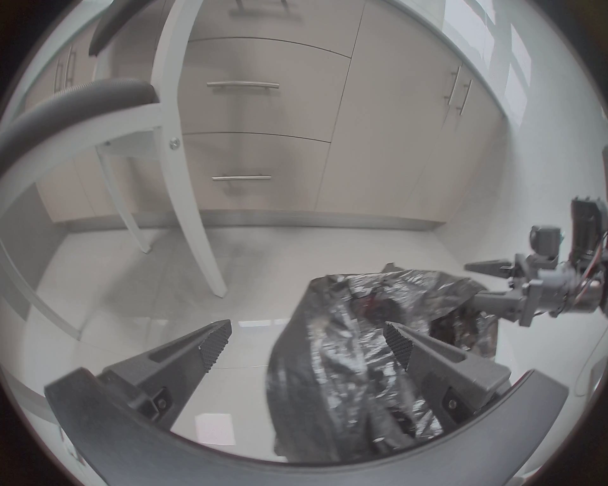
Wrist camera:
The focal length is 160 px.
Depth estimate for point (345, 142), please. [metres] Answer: roughly 0.394 metres
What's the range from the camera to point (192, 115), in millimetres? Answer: roughly 271 millimetres
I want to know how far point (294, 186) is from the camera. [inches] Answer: roughly 18.3 inches
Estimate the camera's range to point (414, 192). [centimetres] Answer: roughly 55.5 centimetres
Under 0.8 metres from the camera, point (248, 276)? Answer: yep
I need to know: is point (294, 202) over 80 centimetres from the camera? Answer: nope
